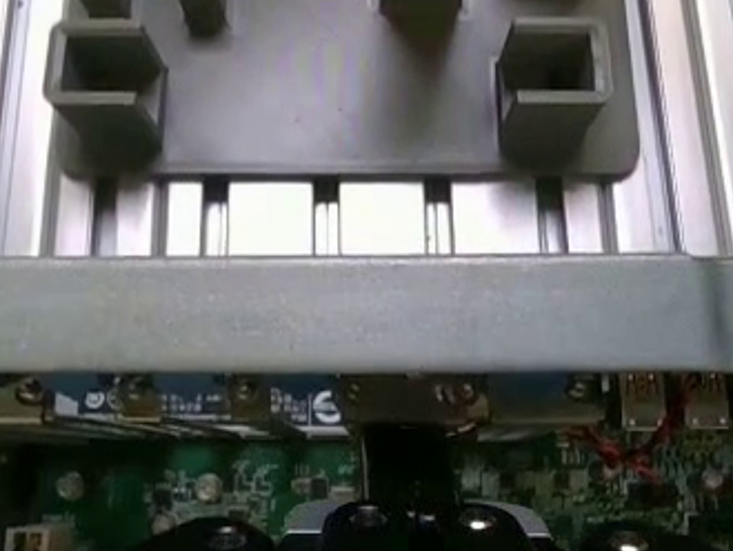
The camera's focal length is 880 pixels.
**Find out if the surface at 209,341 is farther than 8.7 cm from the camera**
Yes

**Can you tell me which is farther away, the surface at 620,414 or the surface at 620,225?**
It's the surface at 620,225.

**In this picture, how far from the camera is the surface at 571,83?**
29.4 cm.

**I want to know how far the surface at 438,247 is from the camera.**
That's 30.7 cm.

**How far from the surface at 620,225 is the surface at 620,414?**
roughly 7.9 cm

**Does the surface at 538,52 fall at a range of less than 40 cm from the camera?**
Yes

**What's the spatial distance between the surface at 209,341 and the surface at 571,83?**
Around 20.7 cm, point to point.

